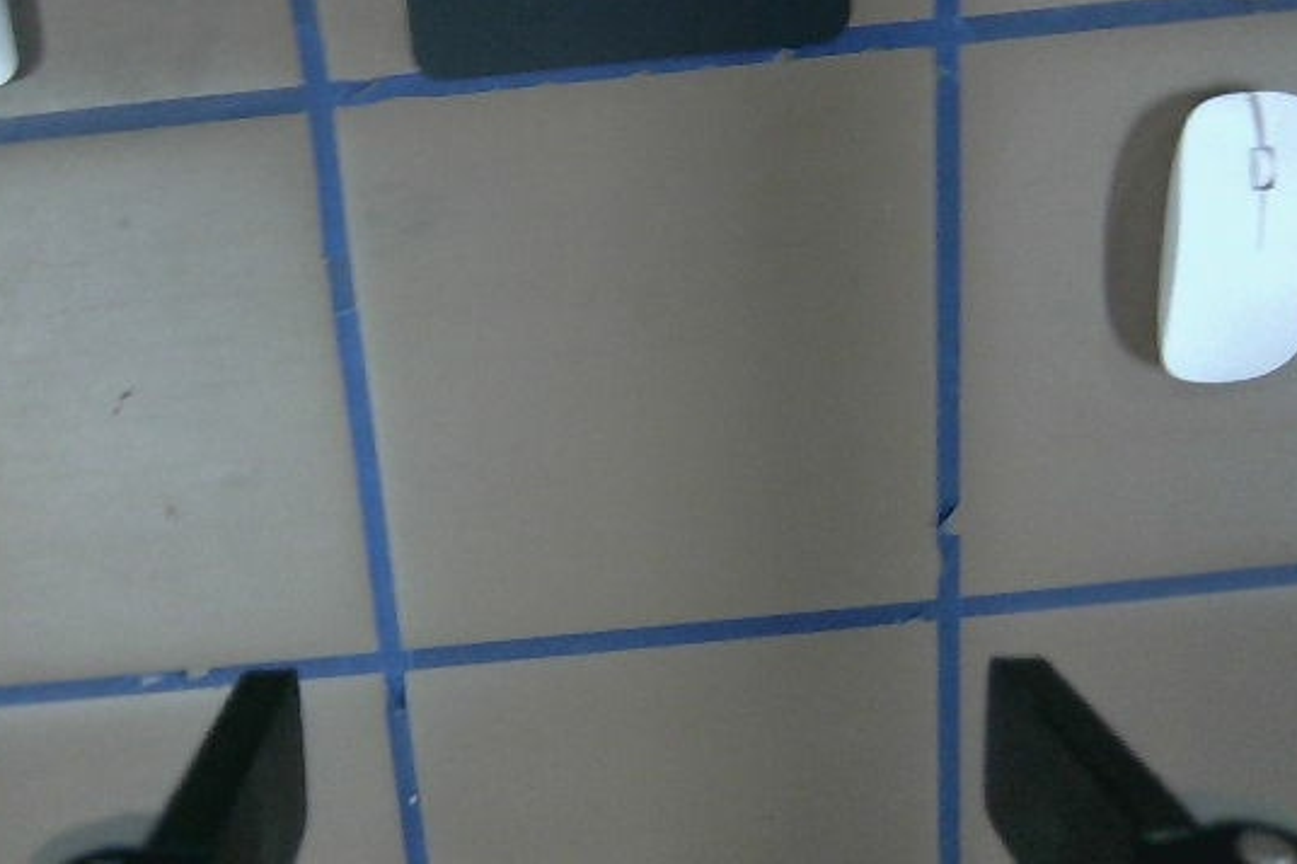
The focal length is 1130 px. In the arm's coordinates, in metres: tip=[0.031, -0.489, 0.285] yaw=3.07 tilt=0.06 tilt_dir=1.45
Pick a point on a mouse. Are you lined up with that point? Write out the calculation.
Mouse: at (1244, 187)
Where the gripper would land: (587, 304)
Gap right in the image ≈ 0.246 m
Gap up in the image ≈ 0.043 m
Image right, in the arm's axes = (cos(yaw), sin(yaw)) = (cos(3.07), sin(3.07)) = (-0.997, 0.072)
Image up, in the arm's axes = (-sin(yaw), cos(yaw)) = (-0.072, -0.997)
Move = gap right × image right + gap up × image up = 0.246 × (-0.997, 0.072) + 0.043 × (-0.072, -0.997) = (-0.248, -0.025) m
Goal = tip + move = (0.031, -0.489) + (-0.248, -0.025) = (-0.217, -0.514) m
Distance to move = √((-0.248)² + (-0.025)²) = 0.249 m
Lined up (within 0.02 m)? 0.249 ≥ 0.02, so no
